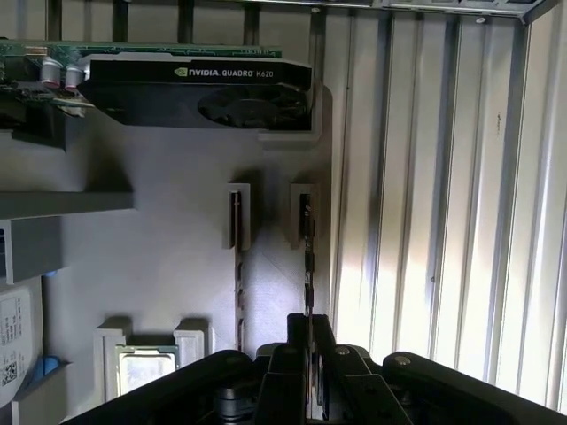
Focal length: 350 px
camera to the grey parts tray at <177, 266> distance pls
Answer:
8.2 in
whats closer to the camera the graphics card at <196, 88> or the spot at pixel <136, 347>
Answer:
the graphics card at <196, 88>
Quick one: the spot at pixel <221, 86> nearer the lens than the spot at pixel <264, 311>? Answer yes or no.
Answer:
yes
Distance between the graphics card at <196, 88> and the spot at pixel <264, 311> please
Answer:
5.2 in
I'm wondering how far the grey parts tray at <177, 266> is from the spot at pixel <442, 150>.
Answer:
6.8 in
Say whether the spot at pixel <266, 286> is located less than 5 in from the camera that shot this. Answer yes or no.
Answer:
no
